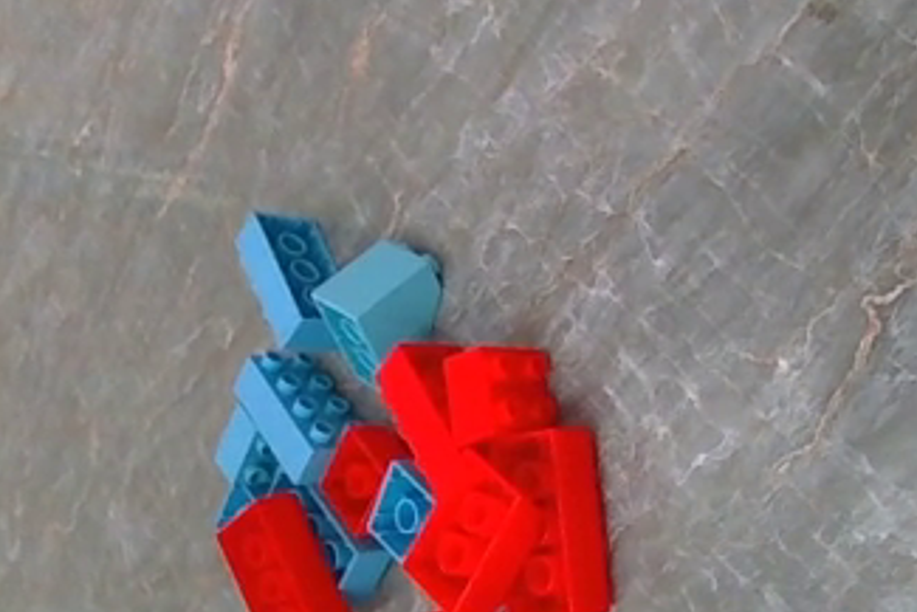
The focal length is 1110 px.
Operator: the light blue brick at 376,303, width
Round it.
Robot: 5 centimetres
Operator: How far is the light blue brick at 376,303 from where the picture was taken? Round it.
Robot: 42 centimetres
